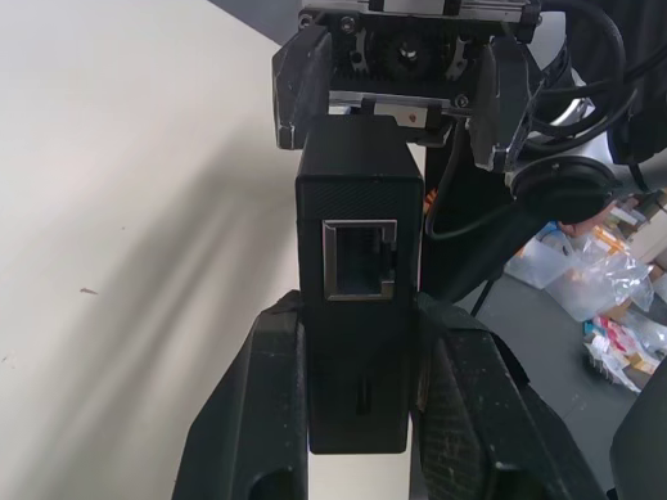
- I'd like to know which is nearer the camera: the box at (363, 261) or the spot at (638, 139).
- It's the box at (363, 261).
